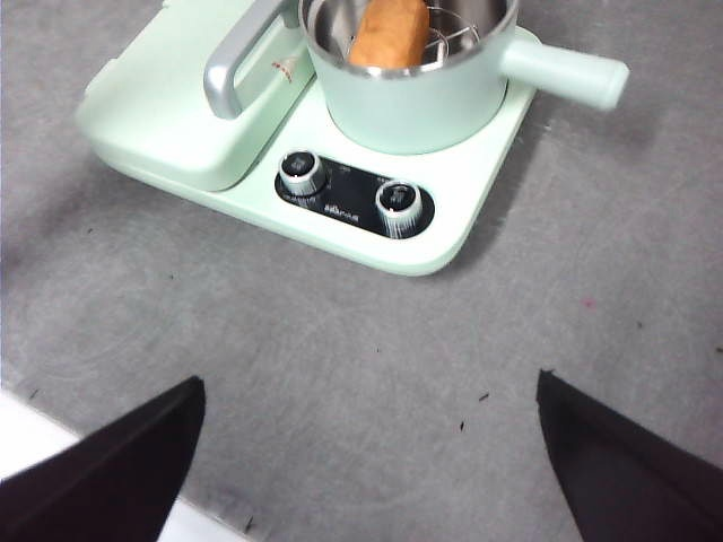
- From the camera, how far is point [173, 404] in centimeters? No need to be exact.
= 10
- Please report how much more distance separates the camera from point [9, 45] than from point [501, 269]. Report lengths in centimeters. No need to be exact.
= 25
- What is the true 3D distance from point [173, 404] to point [114, 216] in centimeters? No need to be exact.
= 45
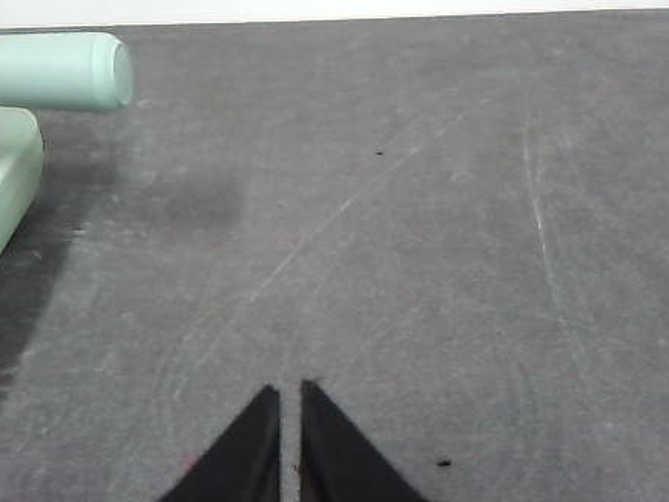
- From the camera, how far is point [289, 309] in centimeters? No need to be exact.
= 32
- What is the true 3D distance from point [554, 398] to point [273, 17] in centimeters? No need to be exact.
= 52
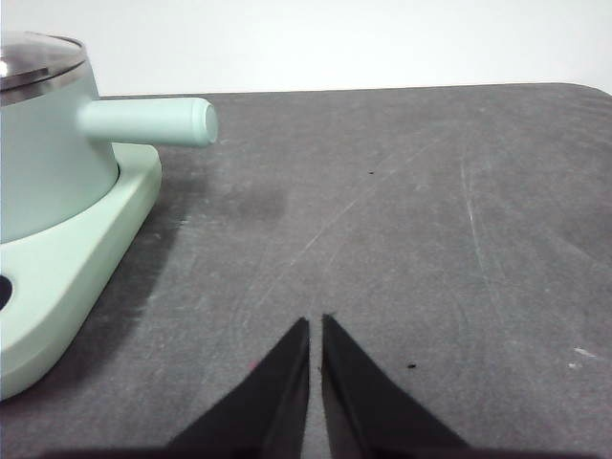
- From the camera, how far is point [171, 89] in centimeters? No need to be exact.
= 69
- What is the true 3D distance from point [171, 89] to point [344, 243] in centimeters? No need to be exact.
= 48
